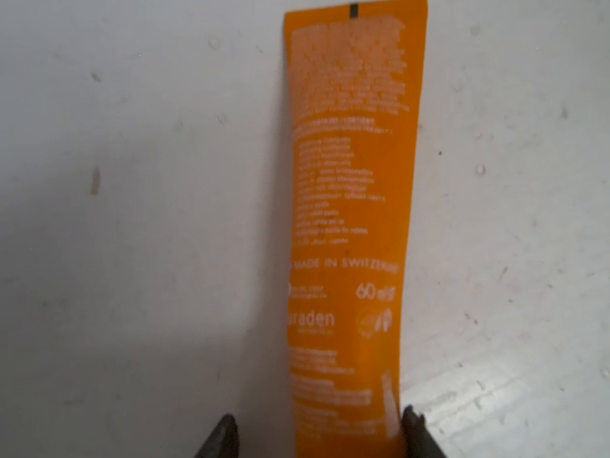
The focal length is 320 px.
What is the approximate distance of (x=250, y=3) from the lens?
0.111 meters

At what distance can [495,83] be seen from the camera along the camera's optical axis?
111mm

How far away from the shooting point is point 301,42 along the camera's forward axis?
10.3 centimetres

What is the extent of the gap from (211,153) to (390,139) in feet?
0.179

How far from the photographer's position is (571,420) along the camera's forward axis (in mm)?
97

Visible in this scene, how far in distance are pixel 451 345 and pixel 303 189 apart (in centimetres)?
6.5

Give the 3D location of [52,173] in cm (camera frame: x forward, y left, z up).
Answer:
(10.1, 7.6, 1.5)

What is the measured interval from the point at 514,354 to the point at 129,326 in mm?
119

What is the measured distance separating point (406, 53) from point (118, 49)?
9.0cm

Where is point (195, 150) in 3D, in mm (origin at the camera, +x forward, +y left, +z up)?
(104, 34, 23)

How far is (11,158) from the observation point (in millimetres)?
101

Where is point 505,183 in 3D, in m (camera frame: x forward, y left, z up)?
(0.107, -0.067, 0.014)

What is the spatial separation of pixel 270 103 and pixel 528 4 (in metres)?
0.098

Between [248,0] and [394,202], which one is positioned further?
[248,0]

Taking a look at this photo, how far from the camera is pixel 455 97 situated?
0.110 metres

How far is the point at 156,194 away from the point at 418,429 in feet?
0.321

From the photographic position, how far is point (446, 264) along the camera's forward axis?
0.102 metres

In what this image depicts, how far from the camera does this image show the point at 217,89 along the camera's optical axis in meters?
0.107

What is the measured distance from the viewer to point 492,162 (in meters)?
0.107
